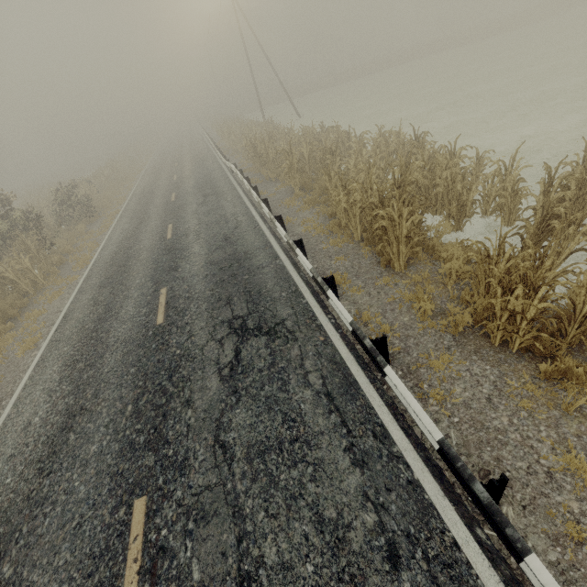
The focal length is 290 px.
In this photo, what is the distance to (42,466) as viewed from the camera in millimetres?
5059

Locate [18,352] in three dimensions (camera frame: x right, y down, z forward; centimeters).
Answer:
(-809, 174, 864)

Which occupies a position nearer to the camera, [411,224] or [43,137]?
[411,224]

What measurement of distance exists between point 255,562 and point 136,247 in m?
12.1

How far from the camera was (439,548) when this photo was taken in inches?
119

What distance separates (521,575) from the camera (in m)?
2.83

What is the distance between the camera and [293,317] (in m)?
6.36

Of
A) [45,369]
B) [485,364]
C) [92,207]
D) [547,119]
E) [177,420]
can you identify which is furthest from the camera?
[92,207]

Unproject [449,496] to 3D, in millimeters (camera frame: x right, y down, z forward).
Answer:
(1790, 2325, 3359)

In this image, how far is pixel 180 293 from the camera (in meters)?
8.30

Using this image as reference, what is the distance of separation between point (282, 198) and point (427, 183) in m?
6.42

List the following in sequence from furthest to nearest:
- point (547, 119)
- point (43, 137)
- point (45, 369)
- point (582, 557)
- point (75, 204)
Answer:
point (43, 137), point (75, 204), point (547, 119), point (45, 369), point (582, 557)

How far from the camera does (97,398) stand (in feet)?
19.5

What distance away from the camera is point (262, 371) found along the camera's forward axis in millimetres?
5367

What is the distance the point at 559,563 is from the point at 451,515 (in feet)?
3.08

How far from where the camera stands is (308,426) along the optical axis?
4.36 m

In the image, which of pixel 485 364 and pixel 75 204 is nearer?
pixel 485 364

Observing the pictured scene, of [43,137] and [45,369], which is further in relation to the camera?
[43,137]

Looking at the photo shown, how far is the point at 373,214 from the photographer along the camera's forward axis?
6.23 meters

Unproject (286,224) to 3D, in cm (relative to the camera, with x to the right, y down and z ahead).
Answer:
(-25, -250, 1059)

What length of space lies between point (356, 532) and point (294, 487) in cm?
86
